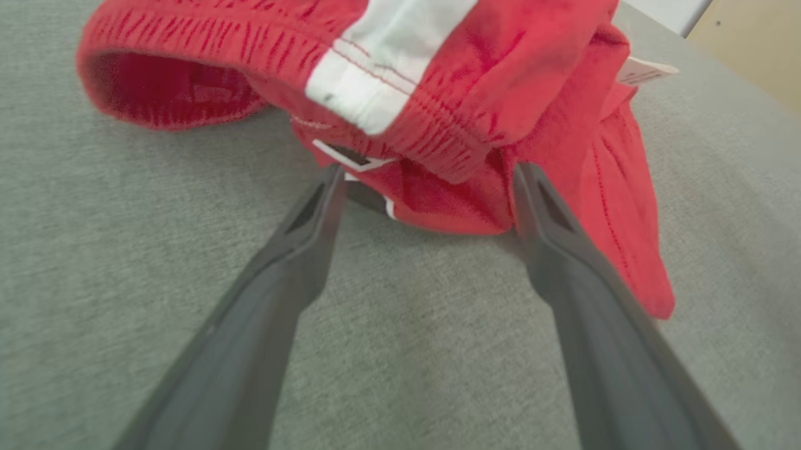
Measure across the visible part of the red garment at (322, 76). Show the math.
Actual span ≈ 18.5 cm
Edge pixels: (81, 76), (613, 76)
Span in pixels = 613 − 81 = 532 px
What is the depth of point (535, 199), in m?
0.092
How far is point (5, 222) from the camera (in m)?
0.114
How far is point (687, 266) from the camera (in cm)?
20.6
